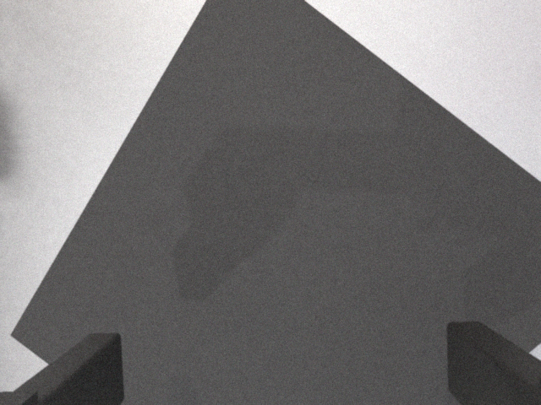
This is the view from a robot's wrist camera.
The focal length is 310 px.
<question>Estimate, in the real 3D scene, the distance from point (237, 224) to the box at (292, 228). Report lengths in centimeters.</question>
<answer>2.2 centimeters.</answer>
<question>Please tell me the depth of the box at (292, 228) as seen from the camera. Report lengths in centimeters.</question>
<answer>12.1 centimeters.</answer>
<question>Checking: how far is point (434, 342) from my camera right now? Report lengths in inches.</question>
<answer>4.8 inches.</answer>
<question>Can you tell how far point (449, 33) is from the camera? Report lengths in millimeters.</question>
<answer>122 millimeters.</answer>
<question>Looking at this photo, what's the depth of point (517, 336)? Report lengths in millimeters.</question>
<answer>117 millimeters.</answer>
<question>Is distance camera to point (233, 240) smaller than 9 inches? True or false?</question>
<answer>True.</answer>
